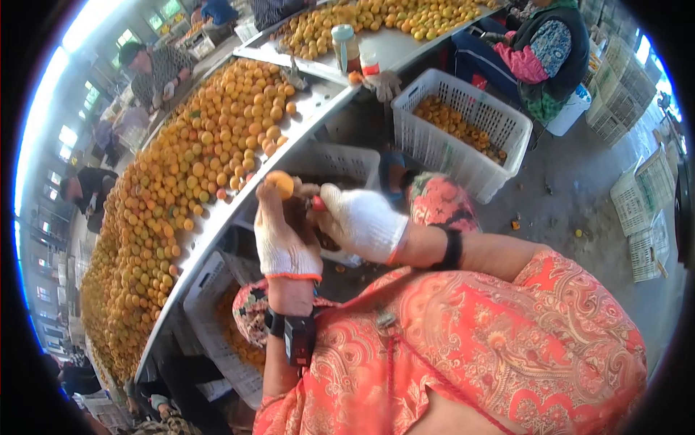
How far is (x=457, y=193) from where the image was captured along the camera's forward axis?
1.502ft

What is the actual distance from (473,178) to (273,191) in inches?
31.12

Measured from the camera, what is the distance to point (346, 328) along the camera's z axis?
23.1 centimetres

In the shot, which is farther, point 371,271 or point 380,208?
point 371,271

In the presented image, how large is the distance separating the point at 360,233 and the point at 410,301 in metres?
0.10

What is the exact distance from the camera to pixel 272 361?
0.24 metres

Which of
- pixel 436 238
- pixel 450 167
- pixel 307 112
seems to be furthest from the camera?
pixel 450 167

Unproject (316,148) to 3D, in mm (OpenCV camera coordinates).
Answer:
(-135, -231, 748)

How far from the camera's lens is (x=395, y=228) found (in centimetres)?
26.1

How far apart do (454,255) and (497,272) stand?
67 millimetres

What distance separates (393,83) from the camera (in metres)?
0.60

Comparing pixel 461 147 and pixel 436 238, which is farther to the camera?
pixel 461 147

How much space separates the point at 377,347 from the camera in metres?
0.20

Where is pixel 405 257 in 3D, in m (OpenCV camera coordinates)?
(0.060, 0.051, 0.254)

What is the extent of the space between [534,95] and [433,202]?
24.89 inches

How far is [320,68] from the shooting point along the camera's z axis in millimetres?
691

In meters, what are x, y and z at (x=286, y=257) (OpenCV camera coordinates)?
(-0.078, 0.049, 0.239)

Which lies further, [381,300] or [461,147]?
[461,147]

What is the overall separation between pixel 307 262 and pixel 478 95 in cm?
95.6

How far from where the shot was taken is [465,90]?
77.9cm

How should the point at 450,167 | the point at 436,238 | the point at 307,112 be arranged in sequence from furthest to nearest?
the point at 450,167 > the point at 307,112 > the point at 436,238

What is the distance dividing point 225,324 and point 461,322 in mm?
942

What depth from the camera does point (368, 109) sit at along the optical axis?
1192 millimetres
